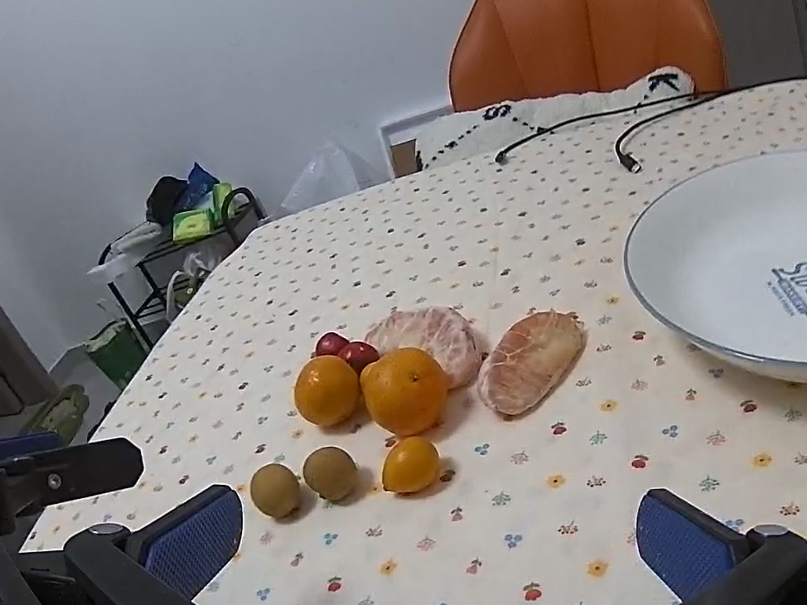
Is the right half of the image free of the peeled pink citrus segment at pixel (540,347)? no
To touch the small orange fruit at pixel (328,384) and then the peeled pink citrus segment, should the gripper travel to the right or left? right
